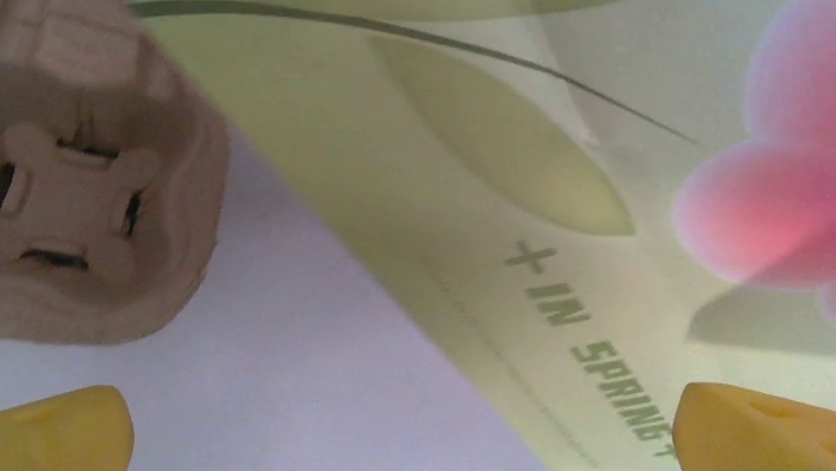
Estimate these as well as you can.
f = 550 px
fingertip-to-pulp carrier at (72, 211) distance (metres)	0.18
